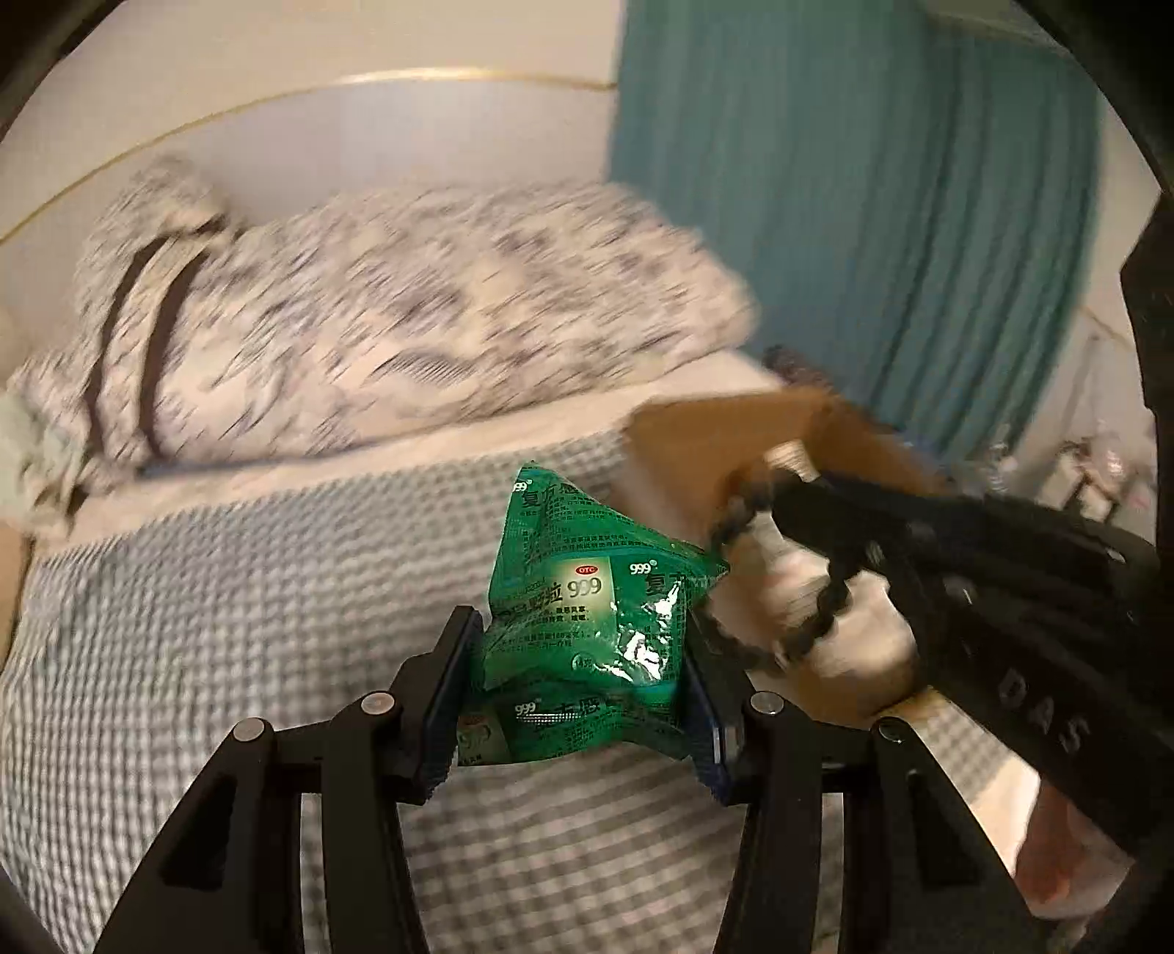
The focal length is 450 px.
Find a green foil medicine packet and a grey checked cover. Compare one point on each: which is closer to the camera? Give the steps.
Green foil medicine packet: at (577, 660), depth ≈ 8.9 cm
Grey checked cover: at (279, 607), depth ≈ 33.2 cm
Comparison: 8.9 < 33.2
Closer to the camera: green foil medicine packet
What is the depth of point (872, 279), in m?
1.56
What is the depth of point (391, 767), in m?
0.06
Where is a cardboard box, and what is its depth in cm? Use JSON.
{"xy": [687, 455], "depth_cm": 34.5}
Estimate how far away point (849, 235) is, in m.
1.39
